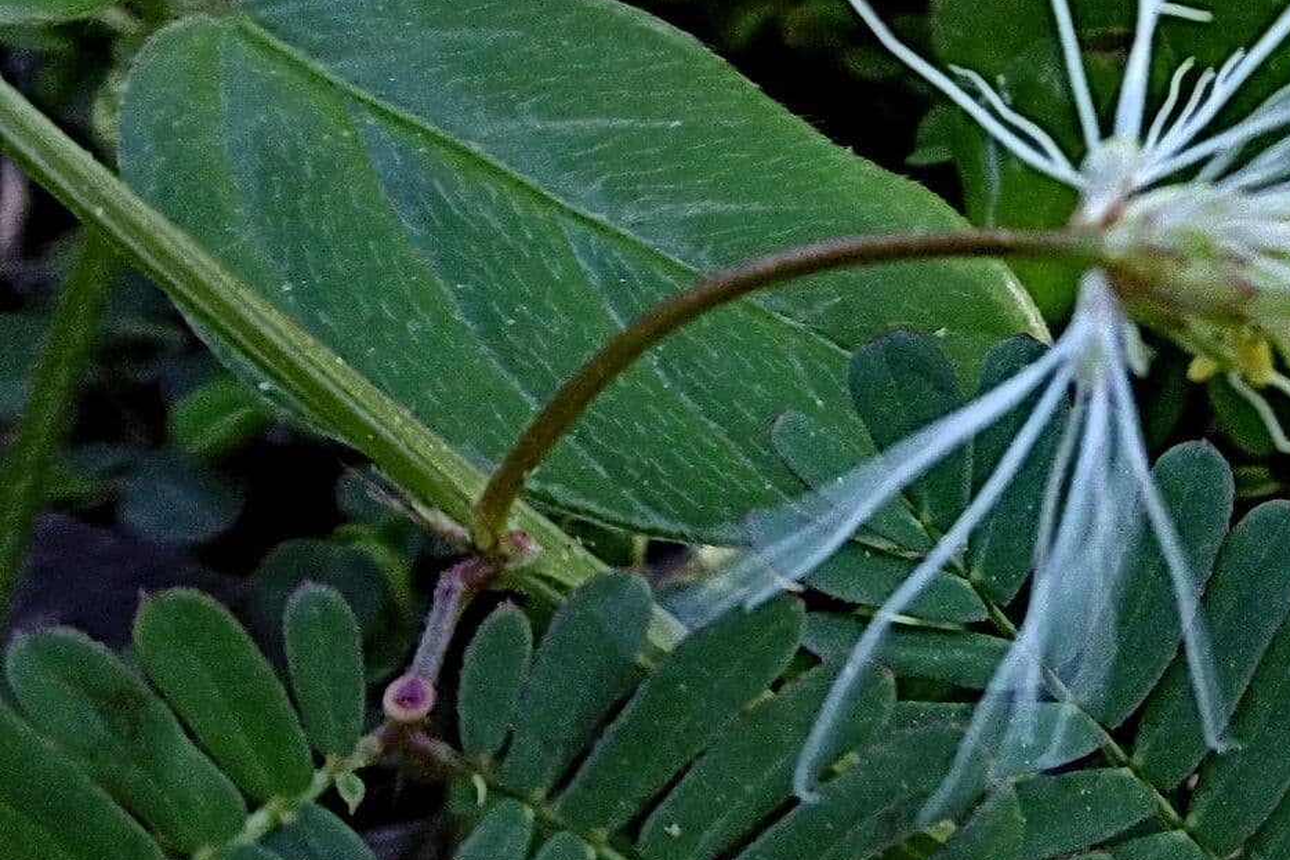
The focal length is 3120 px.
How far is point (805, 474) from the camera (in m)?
0.073
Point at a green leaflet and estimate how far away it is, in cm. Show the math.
Pixel: (532, 218)
Opposite edges: (145, 58), (977, 360)
Size in the image = √((977 − 145)² + (360 − 58)²) = 885 px
Real size ≈ 2.2 cm
Distance from the camera = focal length × real size ÷ size in the image = 3120 × 2.2 ÷ 885 = 7.8 cm
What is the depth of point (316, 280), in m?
0.076
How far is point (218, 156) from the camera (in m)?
0.078
